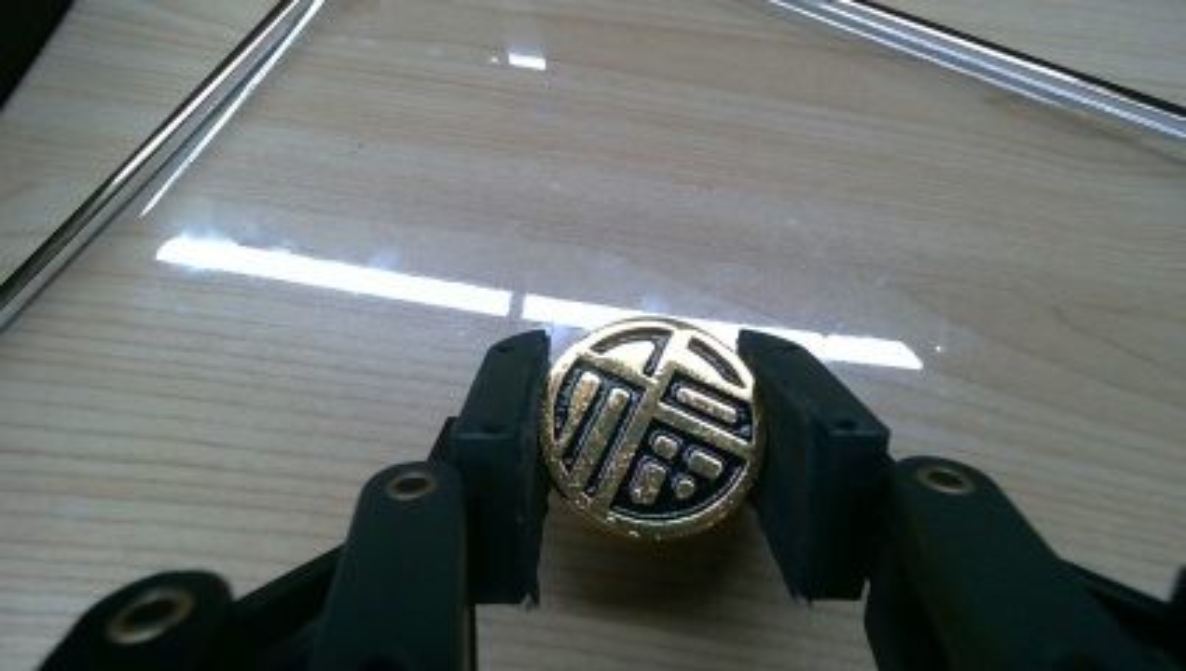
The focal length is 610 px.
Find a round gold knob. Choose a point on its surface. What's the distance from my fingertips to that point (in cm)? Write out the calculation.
Where the fingertips would meet: pixel (640, 370), depth ≈ 11.2 cm
Round gold knob: pixel (653, 437), depth ≈ 8.3 cm
Forward = object depth - fingertip depth = 8.3 - 11.2 = -2.9 cm
Right of the fingertips ≈ 0.0 cm
Down from the fingertips ≈ 0.7 cm
Straight-line distance = sqrt(forward^2 + right^2 + down^2) = sqrt((-2.9)^2 + 0.0^2 + 0.7^2) = 3.0 cm
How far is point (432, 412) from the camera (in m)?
0.117
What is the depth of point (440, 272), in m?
0.128
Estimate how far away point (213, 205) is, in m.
0.133
